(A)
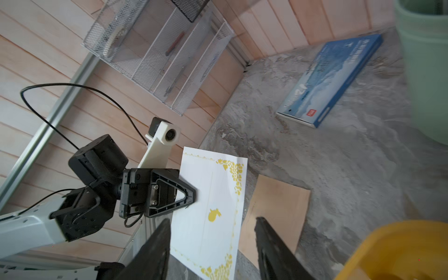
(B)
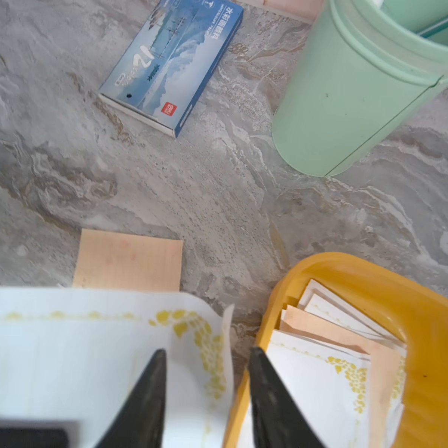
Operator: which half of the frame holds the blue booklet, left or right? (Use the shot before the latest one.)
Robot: right
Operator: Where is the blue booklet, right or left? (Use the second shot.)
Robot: left
